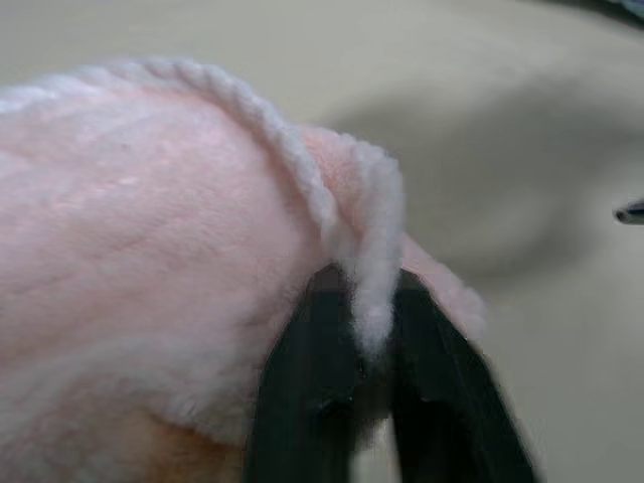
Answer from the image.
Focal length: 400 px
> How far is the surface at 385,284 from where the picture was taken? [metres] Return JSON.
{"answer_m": 0.073}
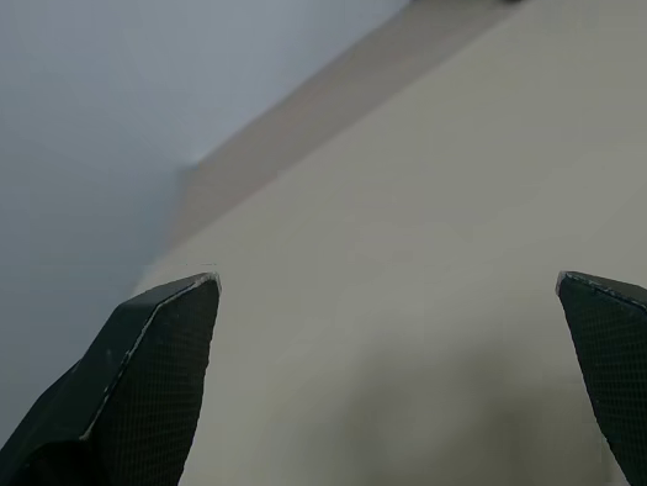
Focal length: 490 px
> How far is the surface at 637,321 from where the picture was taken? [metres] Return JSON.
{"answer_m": 0.072}
